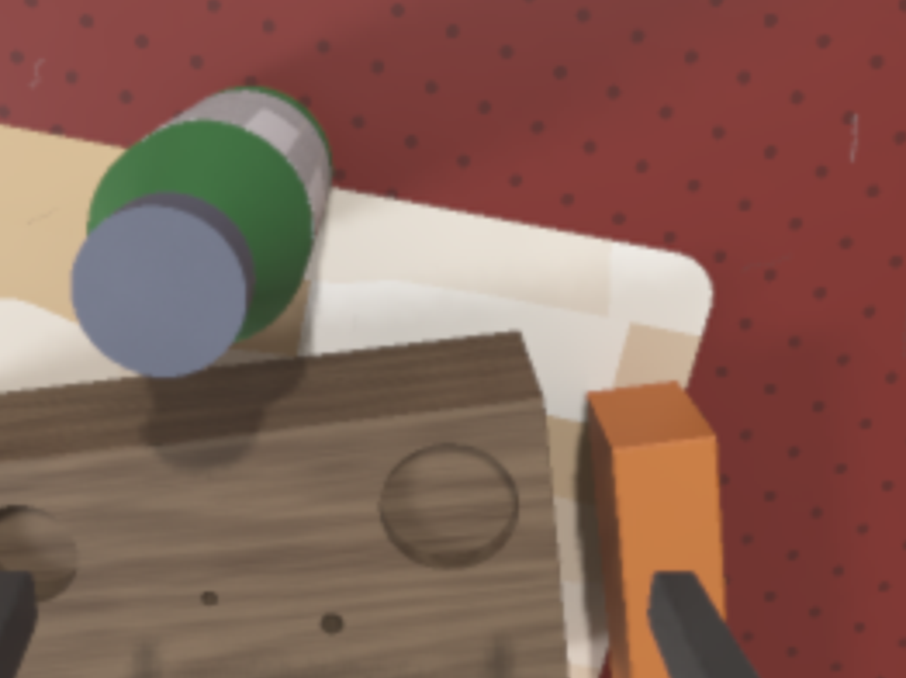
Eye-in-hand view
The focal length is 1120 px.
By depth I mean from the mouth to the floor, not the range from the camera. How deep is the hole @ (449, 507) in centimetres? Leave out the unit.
0.8
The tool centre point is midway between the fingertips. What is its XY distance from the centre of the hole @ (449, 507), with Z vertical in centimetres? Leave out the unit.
5.4
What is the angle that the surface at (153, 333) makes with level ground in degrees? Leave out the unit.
0
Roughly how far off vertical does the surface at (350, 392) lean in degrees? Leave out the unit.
0
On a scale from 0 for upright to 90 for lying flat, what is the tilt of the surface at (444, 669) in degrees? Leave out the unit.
90
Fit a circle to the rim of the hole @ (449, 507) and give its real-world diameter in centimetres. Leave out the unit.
3.6
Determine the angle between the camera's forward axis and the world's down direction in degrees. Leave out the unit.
18
